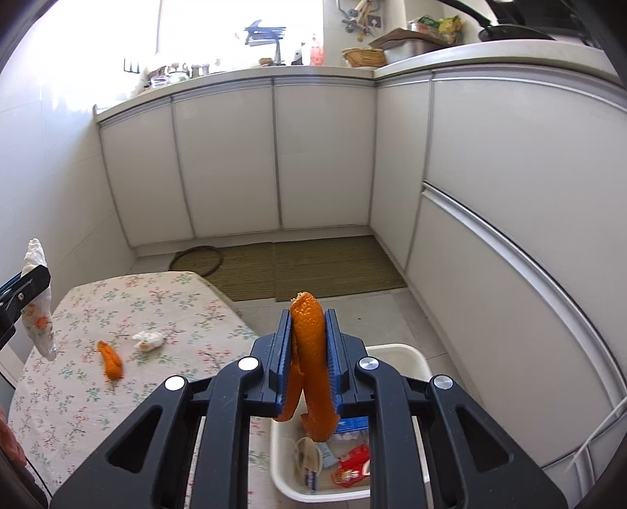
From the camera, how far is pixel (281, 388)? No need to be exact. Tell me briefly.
7 cm, roughly.
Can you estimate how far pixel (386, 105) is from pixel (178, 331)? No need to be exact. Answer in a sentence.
The distance is about 92 cm.
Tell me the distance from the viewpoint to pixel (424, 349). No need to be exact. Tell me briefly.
Depth: 61 cm.
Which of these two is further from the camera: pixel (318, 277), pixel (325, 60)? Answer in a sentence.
Pixel (325, 60) is deeper.
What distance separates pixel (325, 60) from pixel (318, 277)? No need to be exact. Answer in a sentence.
They're about 125 cm apart.
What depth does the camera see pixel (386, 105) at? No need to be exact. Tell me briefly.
About 71 cm.
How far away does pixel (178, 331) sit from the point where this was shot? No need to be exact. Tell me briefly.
37 cm from the camera.
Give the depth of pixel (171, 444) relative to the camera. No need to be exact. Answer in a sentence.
The camera is 4 cm from pixel (171, 444).
